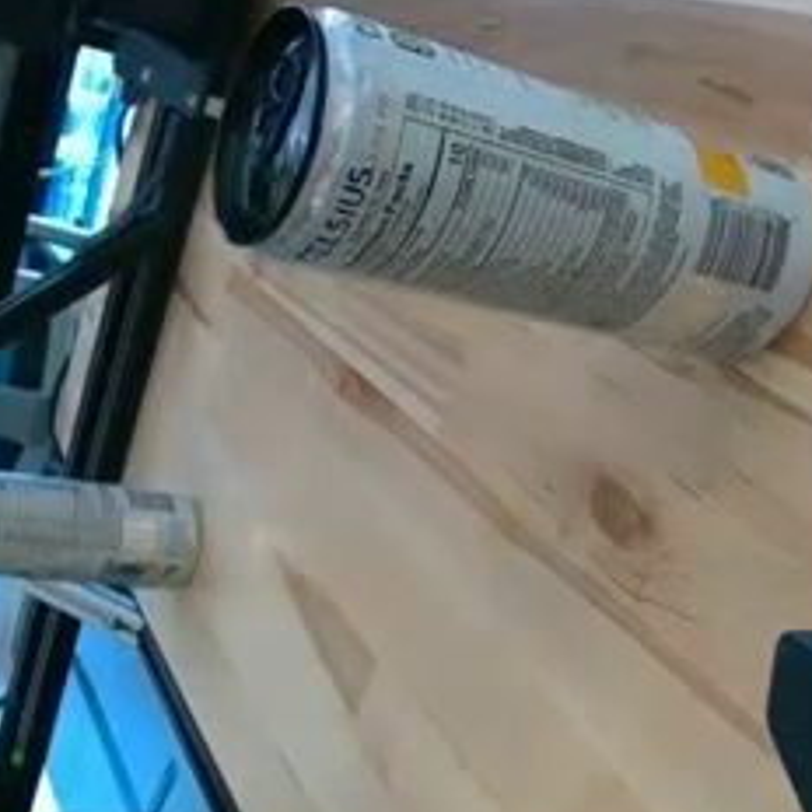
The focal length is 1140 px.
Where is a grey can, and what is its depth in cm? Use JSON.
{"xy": [425, 173], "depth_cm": 24.9}
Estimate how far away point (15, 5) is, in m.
0.63
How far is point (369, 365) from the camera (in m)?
0.52
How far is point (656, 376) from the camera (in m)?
0.35
